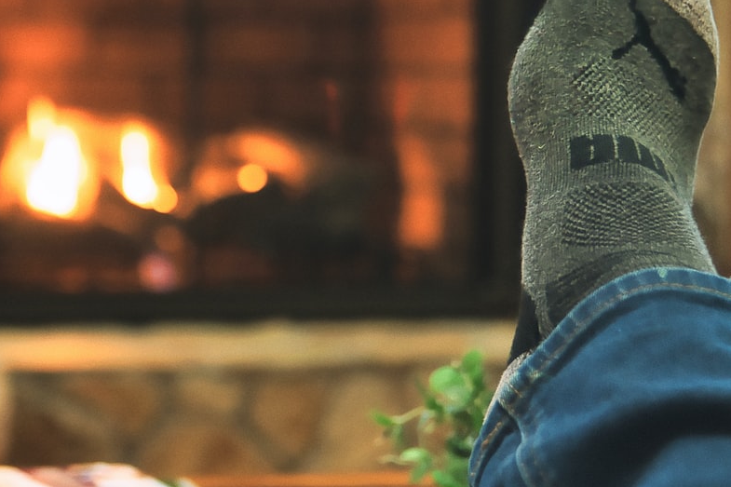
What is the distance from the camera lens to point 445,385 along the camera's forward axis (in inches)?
31.9

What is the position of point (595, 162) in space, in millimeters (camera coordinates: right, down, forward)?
(108, -39, 672)

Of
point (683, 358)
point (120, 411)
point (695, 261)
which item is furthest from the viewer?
point (120, 411)

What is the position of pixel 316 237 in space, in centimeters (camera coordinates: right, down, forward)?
(-8, -1, 225)

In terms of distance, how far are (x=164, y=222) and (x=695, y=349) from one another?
5.91ft

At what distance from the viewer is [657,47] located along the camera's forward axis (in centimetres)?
77

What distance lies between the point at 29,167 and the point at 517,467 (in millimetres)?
1814

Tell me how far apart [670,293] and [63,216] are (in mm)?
1800

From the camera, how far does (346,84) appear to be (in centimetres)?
225

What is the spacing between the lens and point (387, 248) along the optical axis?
2.29 metres

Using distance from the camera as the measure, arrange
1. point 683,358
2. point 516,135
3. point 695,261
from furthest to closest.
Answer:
point 516,135 > point 695,261 > point 683,358

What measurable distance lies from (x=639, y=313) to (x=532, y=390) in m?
0.04

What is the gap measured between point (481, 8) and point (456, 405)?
1497mm

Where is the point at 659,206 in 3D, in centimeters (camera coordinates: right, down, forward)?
(13, -2, 62)

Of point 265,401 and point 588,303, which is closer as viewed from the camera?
point 588,303

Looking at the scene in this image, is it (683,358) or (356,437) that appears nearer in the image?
(683,358)

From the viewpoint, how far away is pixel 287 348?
2.13 meters

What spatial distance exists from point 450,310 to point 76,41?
736 mm

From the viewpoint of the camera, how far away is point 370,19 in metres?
2.25

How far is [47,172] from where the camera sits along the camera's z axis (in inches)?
85.3

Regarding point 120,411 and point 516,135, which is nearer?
point 516,135

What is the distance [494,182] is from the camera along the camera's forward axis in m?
2.25

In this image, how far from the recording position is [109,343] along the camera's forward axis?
210cm
